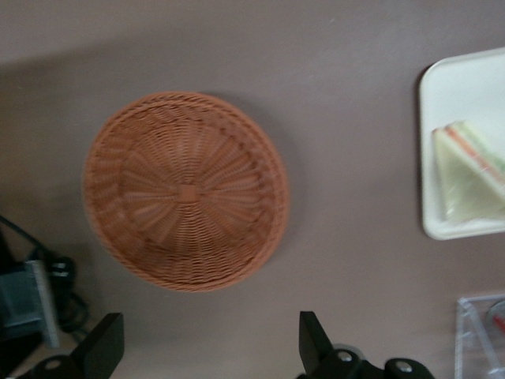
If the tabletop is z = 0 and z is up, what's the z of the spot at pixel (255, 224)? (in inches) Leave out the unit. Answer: 1
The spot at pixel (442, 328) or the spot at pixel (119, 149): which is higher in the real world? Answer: spot at pixel (119, 149)
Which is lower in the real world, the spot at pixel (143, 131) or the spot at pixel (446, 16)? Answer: spot at pixel (446, 16)
